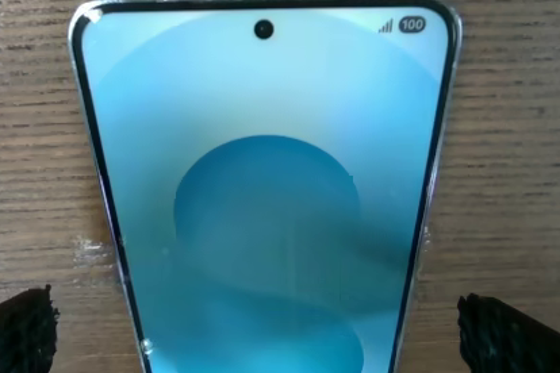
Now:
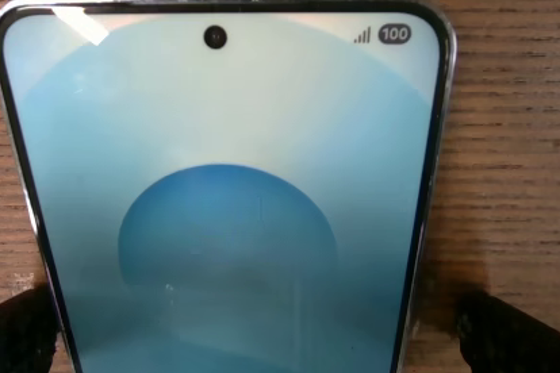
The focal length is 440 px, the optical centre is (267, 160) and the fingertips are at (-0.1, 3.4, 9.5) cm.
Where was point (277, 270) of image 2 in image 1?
[309, 223]
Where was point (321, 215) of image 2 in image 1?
[347, 175]
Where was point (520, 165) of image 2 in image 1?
[510, 129]
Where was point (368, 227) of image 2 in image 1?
[385, 185]
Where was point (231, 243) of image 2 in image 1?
[272, 202]
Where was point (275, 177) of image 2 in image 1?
[310, 145]
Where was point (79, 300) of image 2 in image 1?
[139, 258]
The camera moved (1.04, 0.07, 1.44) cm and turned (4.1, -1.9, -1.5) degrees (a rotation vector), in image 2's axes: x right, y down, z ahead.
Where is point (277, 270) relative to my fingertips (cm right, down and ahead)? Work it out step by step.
In image 1: (309, 223)
Lens distortion: small
With the camera's turn undone = (309, 223) rotated by (-4.1, 1.9, 1.5) degrees = (322, 257)
Shift in x = 322 - 277 = 45 px
Pixels from centre = 322 - 267 = 55 px
Depth = (focal length × move right - pixels from centre × move ahead) / shift = (440 × 1.04 - 55 × 1.44) / 45 = (457.6 - 79.2) / 45 = 378.4 / 45 = 8.4 cm
Right of the camera = (x - centre x) × depth / focal length = (277 - 267) × 8.4 / 440 = 0.2 cm
Down from the camera = (y - centre y) × depth / focal length = (270 - 160) × 8.4 / 440 = 2.1 cm
Offset = (right, down, depth) - fingertips = (0.2, 2.1, 8.4) - (-0.1, 3.4, 9.5) = (0.3, -1.3, -1.1) cm
Between the fingers? maybe
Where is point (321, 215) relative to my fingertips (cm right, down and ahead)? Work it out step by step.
In image 1: (347, 175)
Lens distortion: small
With the camera's turn undone = (347, 175) rotated by (-4.1, 1.9, 1.5) degrees = (362, 209)
Shift in x = 362 - 321 = 41 px
Pixels from centre = 362 - 267 = 95 px
Depth = (focal length × move right - pixels from centre × move ahead) / shift = (440 × 1.04 - 95 × 1.44) / 41 = (457.6 - 136.8) / 41 = 320.8 / 41 = 7.8 cm
Right of the camera = (x - centre x) × depth / focal length = (321 - 267) × 7.8 / 440 = 1.0 cm
Down from the camera = (y - centre y) × depth / focal length = (215 - 160) × 7.8 / 440 = 1.0 cm
Offset = (right, down, depth) - fingertips = (1.0, 1.0, 7.8) - (-0.1, 3.4, 9.5) = (1.1, -2.4, -1.7) cm
Between the fingers? no
